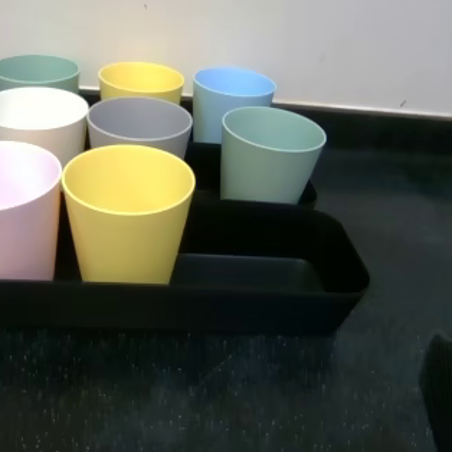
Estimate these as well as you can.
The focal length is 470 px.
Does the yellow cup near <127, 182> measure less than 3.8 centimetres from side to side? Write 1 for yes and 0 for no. 0
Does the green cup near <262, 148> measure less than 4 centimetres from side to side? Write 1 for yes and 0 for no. 0
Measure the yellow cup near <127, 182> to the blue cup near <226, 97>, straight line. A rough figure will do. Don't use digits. fifteen centimetres
